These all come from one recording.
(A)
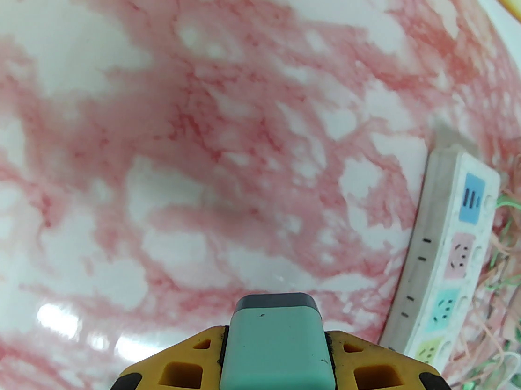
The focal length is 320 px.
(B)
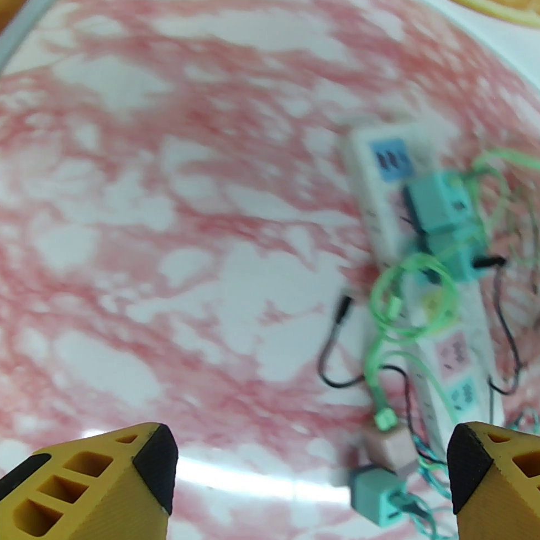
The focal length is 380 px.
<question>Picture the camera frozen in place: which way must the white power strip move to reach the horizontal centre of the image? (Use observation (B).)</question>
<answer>Left</answer>
